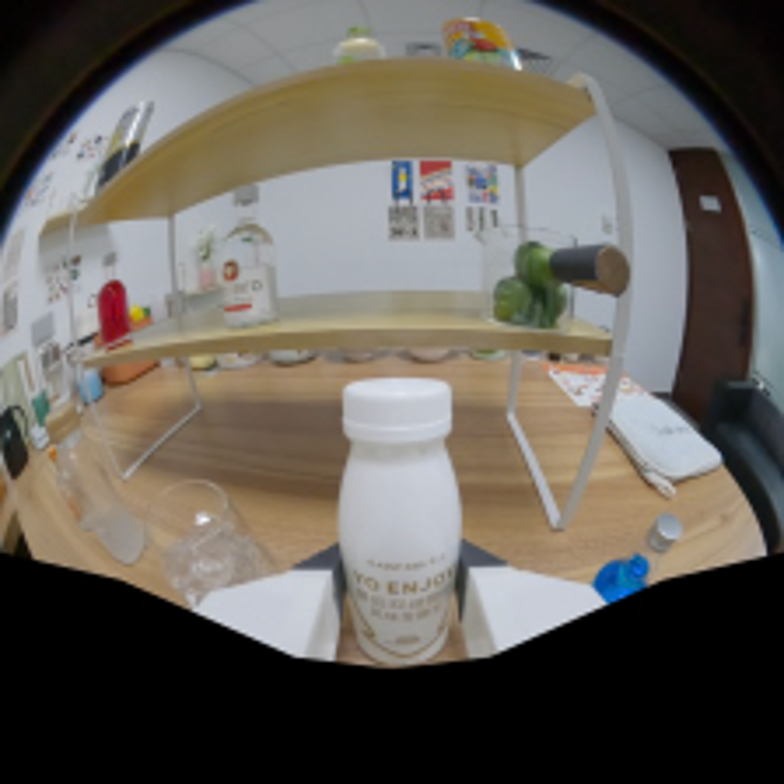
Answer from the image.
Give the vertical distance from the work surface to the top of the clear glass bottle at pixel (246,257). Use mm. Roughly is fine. 248 mm
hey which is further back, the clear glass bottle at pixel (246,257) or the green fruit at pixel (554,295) The clear glass bottle
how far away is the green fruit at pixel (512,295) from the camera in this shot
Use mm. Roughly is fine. 145 mm
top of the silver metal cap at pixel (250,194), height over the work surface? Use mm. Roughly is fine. 256 mm
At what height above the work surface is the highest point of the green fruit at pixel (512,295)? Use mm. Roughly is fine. 185 mm
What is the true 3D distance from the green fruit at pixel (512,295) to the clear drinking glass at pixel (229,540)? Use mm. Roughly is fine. 200 mm
